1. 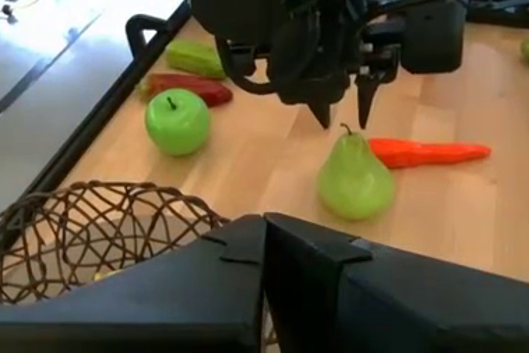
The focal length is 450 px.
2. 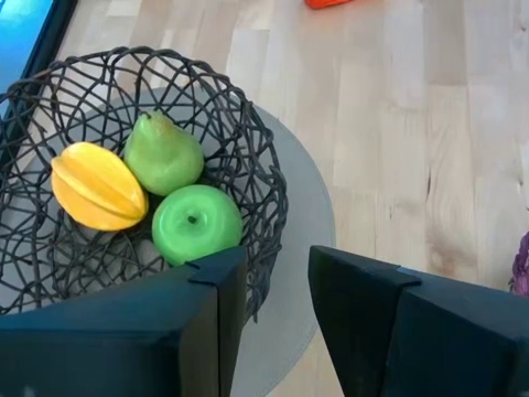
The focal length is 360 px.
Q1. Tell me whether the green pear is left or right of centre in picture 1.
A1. right

